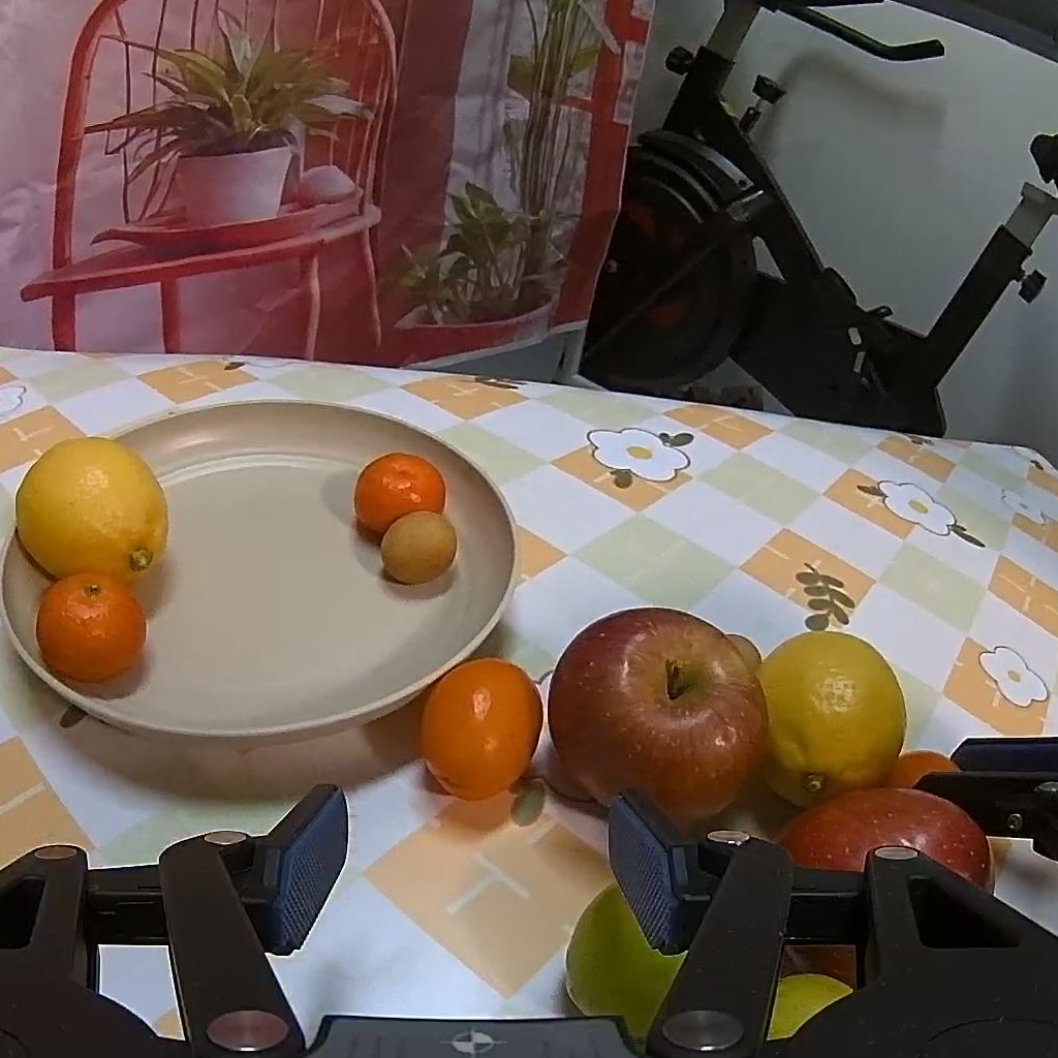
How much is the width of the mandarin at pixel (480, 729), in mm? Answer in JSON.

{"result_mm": 36}

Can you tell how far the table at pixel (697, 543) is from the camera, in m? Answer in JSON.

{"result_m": 0.35}

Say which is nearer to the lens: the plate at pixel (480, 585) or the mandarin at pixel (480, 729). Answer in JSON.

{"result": "mandarin"}

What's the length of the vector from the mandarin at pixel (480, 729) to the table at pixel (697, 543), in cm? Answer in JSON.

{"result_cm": 18}

